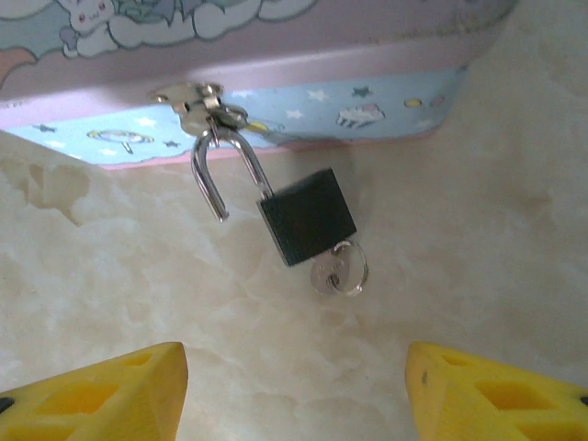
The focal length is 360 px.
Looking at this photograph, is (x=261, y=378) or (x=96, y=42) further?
(x=261, y=378)

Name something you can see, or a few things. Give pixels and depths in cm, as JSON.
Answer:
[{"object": "small silvery key", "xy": [329, 274], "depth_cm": 15.2}, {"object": "dark-grey padlock", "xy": [306, 217], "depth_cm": 13.7}, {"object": "pale-blue cartoon tin", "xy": [276, 63], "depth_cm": 8.8}]

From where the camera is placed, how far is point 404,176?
0.494ft

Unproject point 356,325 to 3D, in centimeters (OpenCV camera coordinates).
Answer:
(2.6, 4.1, 14.7)

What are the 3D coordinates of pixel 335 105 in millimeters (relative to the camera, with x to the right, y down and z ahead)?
(13, -38, 116)

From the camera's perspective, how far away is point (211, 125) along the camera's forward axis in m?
0.118

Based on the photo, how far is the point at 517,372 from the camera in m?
0.073

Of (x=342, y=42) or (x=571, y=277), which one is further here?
(x=571, y=277)

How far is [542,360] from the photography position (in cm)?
13.3

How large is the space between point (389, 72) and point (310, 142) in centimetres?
6.4

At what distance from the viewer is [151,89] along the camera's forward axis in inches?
3.82

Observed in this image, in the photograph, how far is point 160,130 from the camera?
133mm

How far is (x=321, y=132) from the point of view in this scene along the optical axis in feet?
0.461

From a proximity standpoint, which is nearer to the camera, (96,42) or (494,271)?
(96,42)

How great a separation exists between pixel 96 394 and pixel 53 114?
0.273 feet

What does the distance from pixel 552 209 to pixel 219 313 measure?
0.142 metres

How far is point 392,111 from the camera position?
0.122 m

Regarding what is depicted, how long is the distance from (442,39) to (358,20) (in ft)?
0.062
